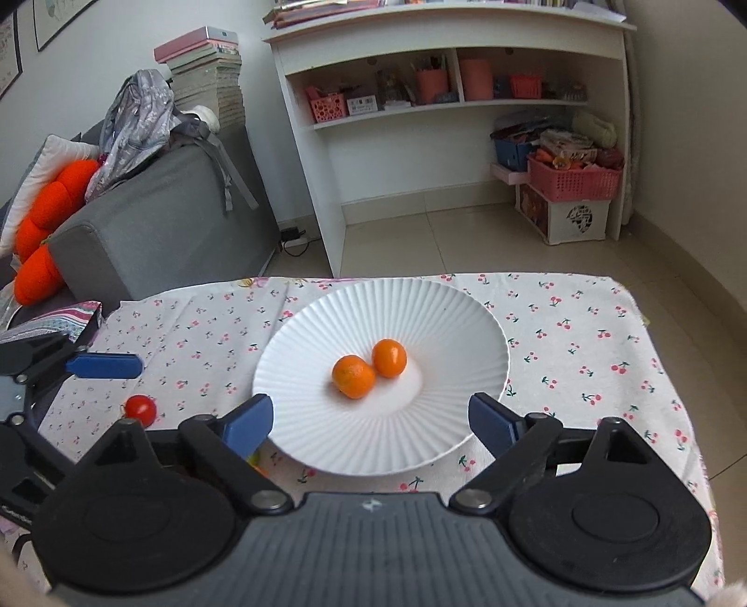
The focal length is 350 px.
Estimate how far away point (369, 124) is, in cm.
113.1
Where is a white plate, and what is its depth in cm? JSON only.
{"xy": [411, 420], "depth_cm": 25.8}
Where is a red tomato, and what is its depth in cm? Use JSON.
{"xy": [138, 407], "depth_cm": 30.2}
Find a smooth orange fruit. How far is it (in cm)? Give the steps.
Location: (354, 376)
Edge pixels: (335, 363), (370, 390)
Size in pixels = √((370 − 335)² + (390 − 363)²) = 44 px
True size ≈ 3.6 cm
Depth = focal length × true size / size in pixels = 350 × 3.6 / 44 = 28.6 cm
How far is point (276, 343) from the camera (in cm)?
32.0
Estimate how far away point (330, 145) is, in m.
1.179
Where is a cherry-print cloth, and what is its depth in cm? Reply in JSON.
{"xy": [584, 361], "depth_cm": 27.0}
